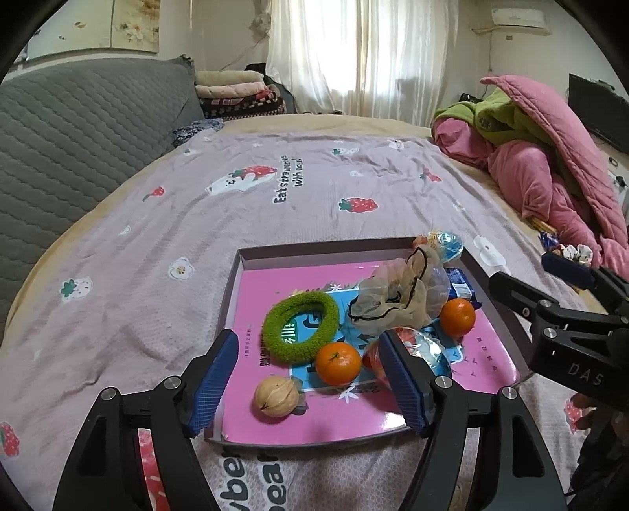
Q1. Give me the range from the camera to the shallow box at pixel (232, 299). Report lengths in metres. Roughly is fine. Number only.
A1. 0.25

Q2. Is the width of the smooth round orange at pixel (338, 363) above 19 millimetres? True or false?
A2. True.

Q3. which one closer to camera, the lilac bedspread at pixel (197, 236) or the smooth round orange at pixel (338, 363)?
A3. smooth round orange

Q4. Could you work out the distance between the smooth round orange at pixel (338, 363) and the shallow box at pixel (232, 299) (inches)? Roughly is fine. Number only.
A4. 5

